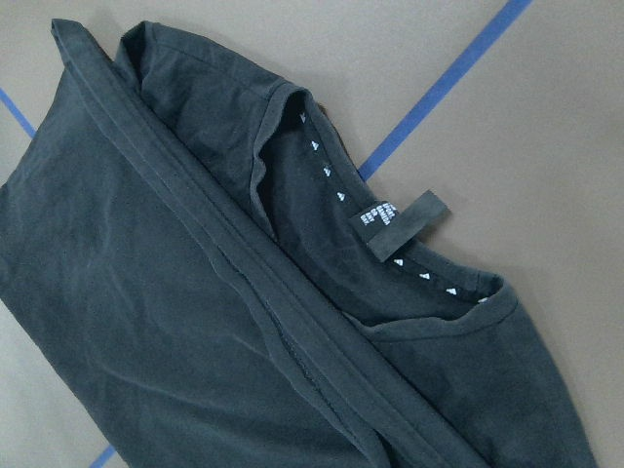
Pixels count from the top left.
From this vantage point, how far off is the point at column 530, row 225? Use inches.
roughly 11 in

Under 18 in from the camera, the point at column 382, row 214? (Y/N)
Y

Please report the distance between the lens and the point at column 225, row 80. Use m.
roughly 0.32 m

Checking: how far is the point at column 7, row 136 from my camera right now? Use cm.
roughly 45 cm

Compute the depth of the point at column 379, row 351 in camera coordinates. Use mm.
roughly 313 mm

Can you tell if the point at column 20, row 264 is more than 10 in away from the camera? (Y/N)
Y

